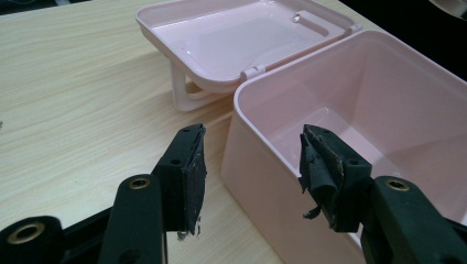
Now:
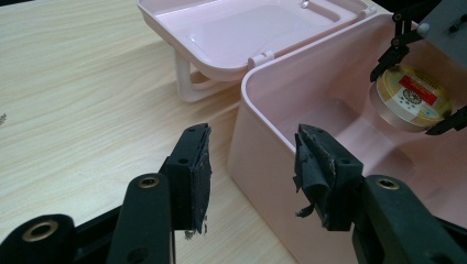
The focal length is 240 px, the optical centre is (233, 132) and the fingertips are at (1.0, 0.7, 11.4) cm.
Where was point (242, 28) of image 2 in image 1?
[236, 41]
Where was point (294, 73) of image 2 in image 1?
[284, 85]
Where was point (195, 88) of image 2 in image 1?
[190, 98]
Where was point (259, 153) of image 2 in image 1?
[251, 162]
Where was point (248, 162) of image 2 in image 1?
[240, 170]
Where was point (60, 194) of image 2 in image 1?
[55, 201]
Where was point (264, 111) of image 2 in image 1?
[255, 122]
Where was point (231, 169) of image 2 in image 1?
[225, 177]
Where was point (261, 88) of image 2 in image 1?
[253, 100]
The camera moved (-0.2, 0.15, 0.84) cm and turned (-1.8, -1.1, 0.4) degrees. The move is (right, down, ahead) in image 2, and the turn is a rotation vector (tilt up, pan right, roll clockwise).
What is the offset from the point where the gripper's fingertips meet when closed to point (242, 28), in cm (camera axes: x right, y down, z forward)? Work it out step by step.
Same point in image 1: (236, 41)
Lens distortion: small
Without the rotation = (236, 41) rotated by (1.8, 1.1, -0.4) degrees = (240, 32)
Parallax in y = 32 - 28 = 4 px, too small to triangulate
Depth ≈ 26.1 cm
Right of the camera = (x - centre x) * depth / focal length = (242 - 233) * 26.1 / 240 = 1.0 cm
Down from the camera = (y - centre y) * depth / focal length = (28 - 132) * 26.1 / 240 = -11.3 cm
Offset = (right, down, depth) - fingertips = (1.0, -11.3, 26.1) - (1.0, 0.7, 11.4) = (0.0, -12.0, 14.7) cm
If I closed now, would that point be between the fingertips? no
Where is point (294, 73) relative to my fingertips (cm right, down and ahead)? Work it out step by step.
Same point in image 1: (284, 85)
Lens distortion: small
Without the rotation = (284, 85) rotated by (1.8, 1.1, -0.4) degrees = (289, 77)
Parallax in x = 289 - 294 = -5 px, too small to triangulate
Depth ≈ 21.6 cm
Right of the camera = (x - centre x) * depth / focal length = (294 - 233) * 21.6 / 240 = 5.5 cm
Down from the camera = (y - centre y) * depth / focal length = (73 - 132) * 21.6 / 240 = -5.3 cm
Offset = (right, down, depth) - fingertips = (5.5, -5.3, 21.6) - (1.0, 0.7, 11.4) = (4.5, -6.0, 10.2) cm
If I closed now, would that point be between the fingertips? no
